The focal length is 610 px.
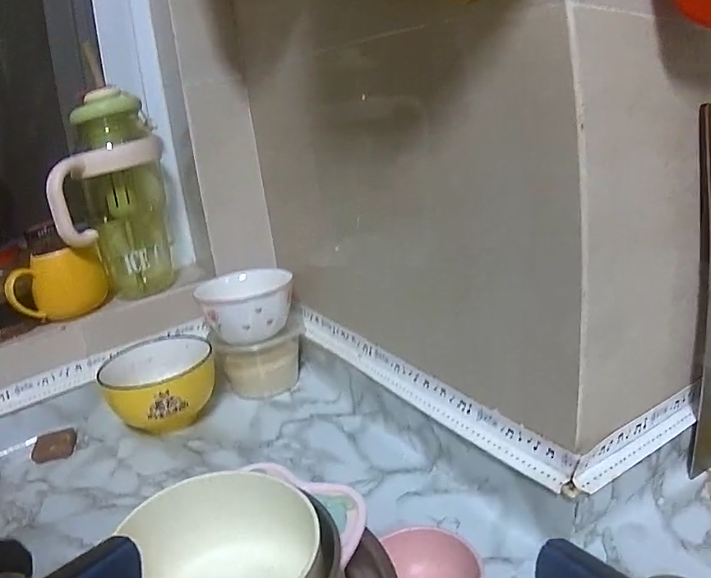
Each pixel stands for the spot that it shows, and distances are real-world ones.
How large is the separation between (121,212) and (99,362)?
18.1 cm

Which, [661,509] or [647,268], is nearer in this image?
[647,268]

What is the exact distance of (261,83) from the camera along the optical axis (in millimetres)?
664

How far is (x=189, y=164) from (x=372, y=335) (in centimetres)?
32.3

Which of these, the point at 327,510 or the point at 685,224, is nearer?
the point at 327,510

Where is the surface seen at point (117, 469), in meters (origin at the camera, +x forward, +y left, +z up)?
(0.575, 0.245, -0.179)

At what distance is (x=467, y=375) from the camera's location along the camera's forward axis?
48.1cm

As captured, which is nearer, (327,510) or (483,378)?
(327,510)

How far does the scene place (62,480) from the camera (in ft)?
1.842

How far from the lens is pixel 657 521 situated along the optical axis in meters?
0.409

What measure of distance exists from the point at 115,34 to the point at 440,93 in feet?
1.694

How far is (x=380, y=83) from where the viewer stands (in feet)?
1.553

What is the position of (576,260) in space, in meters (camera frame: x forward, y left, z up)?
(0.349, -0.131, 0.020)

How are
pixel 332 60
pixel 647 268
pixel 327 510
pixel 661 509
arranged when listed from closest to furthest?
pixel 327 510
pixel 647 268
pixel 661 509
pixel 332 60

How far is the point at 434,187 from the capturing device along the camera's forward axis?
1.486 ft

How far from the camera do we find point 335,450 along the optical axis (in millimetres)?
564

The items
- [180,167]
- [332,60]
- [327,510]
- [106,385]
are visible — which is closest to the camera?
[327,510]

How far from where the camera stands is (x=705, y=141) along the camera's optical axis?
1.231ft

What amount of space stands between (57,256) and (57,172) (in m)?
0.102

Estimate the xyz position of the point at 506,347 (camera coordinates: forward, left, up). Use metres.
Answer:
(0.425, -0.107, -0.040)

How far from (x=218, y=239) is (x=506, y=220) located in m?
0.438

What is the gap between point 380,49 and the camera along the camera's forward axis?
458mm

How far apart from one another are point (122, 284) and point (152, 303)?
0.045m
